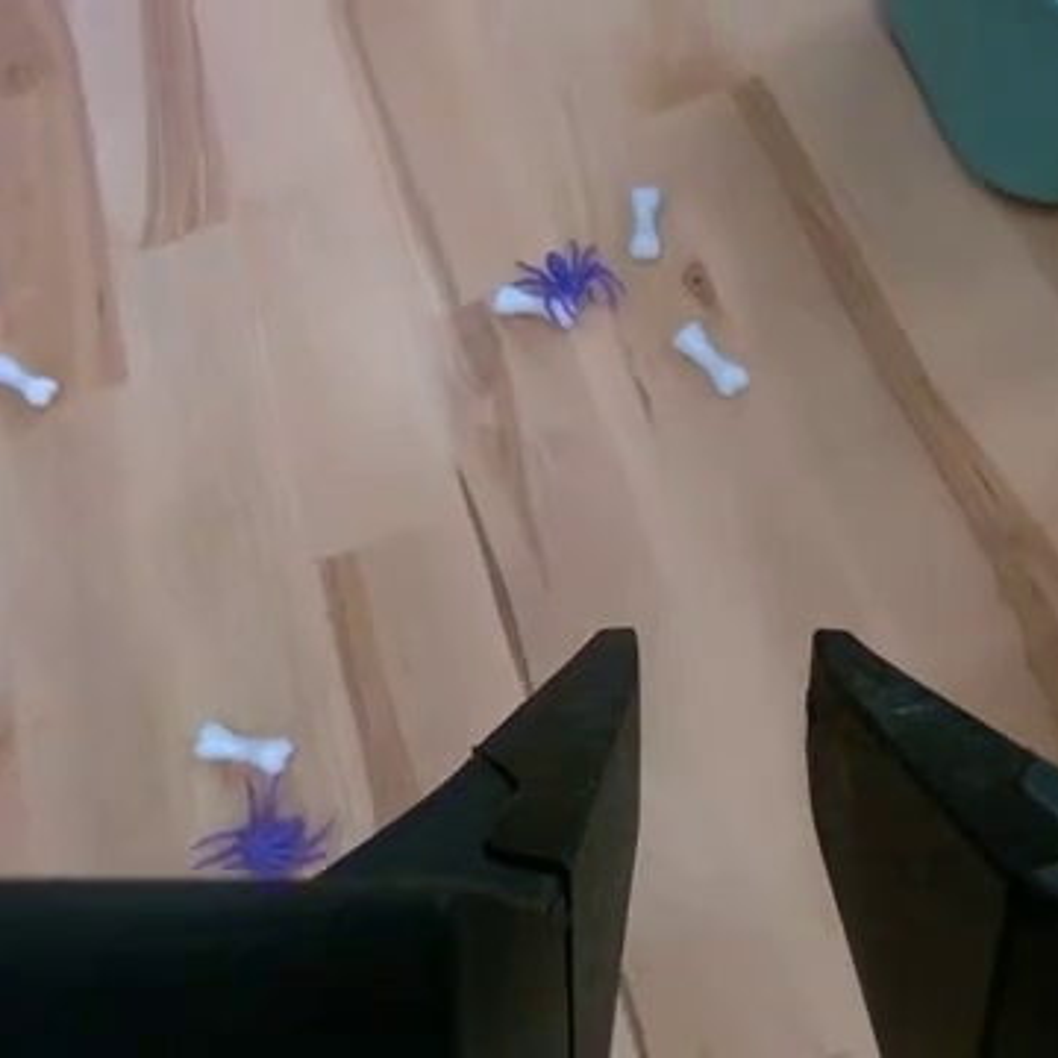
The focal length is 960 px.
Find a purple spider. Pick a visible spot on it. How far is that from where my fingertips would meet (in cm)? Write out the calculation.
Where the fingertips would meet: at (739, 685), depth ≈ 10.9 cm
Purple spider: at (568, 280), depth ≈ 28.6 cm
Ahead = object depth − fingertip depth = 28.6 − 10.9 = 17.7 cm
Right of the fingertips ≈ -3.4 cm
Down from the fingertips ≈ -9.1 cm
Total distance = √(ahead² + right² + down²) = √(17.7² + (-3.4)² + (-9.1)²) = 20.2 cm
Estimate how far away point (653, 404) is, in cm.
26.8
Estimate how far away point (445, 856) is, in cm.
6.0
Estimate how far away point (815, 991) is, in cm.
21.0
